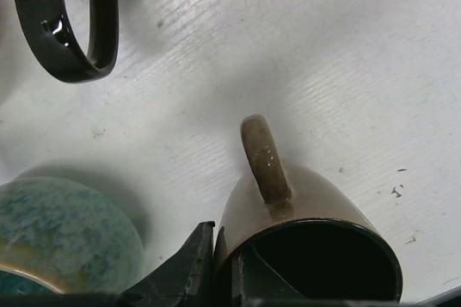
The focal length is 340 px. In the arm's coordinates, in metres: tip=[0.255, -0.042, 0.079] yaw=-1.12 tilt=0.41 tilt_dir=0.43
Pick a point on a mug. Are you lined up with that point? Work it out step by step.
Mug: at (285, 215)
Spot straight below the gripper: (228, 169)
Error right in the image: about 0.021 m
Error up in the image: about 0.029 m, after correcting for the viewing angle (in raw pixels, the point is below the landing spot)
Image right, in the arm's axes = (cos(yaw), sin(yaw)) = (cos(-1.12), sin(-1.12)) = (0.436, -0.900)
Image up, in the arm's axes = (-sin(yaw), cos(yaw)) = (0.900, 0.436)
Move = error right * image right + error up * image up = 0.021 * (0.436, -0.900) + 0.029 * (0.900, 0.436) = (0.035, -0.006) m
New position = tip + move = (0.255, -0.042) + (0.035, -0.006) = (0.290, -0.048) m
Distance to move = sqrt(0.035^2 + (-0.006)^2) = 0.036 m
Lined up (within 0.02 m)? 0.036 >= 0.02, so no
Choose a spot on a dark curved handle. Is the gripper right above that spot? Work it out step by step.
Dark curved handle: at (259, 146)
Spot straight below the gripper: (228, 169)
Error right in the image: about 0.012 m
Error up in the image: about 0.048 m
Image right, in the arm's axes = (cos(yaw), sin(yaw)) = (cos(-1.12), sin(-1.12)) = (0.436, -0.900)
Image up, in the arm's axes = (-sin(yaw), cos(yaw)) = (0.900, 0.436)
Move = error right * image right + error up * image up = 0.012 * (0.436, -0.900) + 0.048 * (0.900, 0.436) = (0.048, 0.010) m
New position = tip + move = (0.255, -0.042) + (0.048, 0.010) = (0.303, -0.032) m
Distance to move = sqrt(0.048^2 + 0.010^2) = 0.049 m
Lined up (within 0.02 m)? 0.049 >= 0.02, so no
